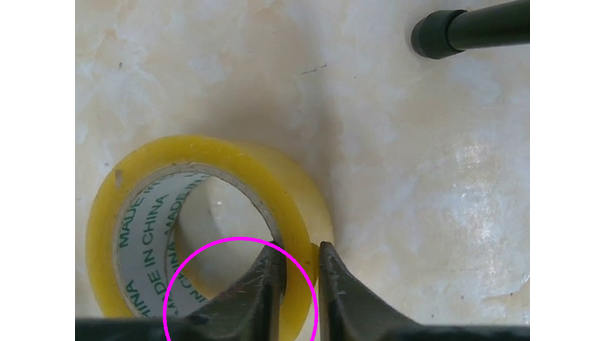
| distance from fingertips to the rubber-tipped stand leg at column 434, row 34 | 4 inches |
